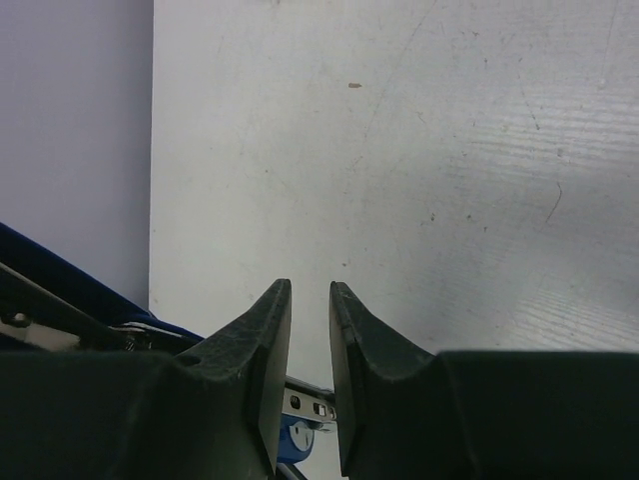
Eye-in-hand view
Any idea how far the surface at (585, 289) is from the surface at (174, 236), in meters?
About 0.483 m.

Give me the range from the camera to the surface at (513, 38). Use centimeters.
About 20.0 cm.

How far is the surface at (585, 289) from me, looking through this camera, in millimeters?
About 186 mm.

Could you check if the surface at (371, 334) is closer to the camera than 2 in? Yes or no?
No.

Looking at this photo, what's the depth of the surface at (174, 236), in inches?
About 21.3 in.

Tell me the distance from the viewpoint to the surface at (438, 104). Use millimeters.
About 235 mm.

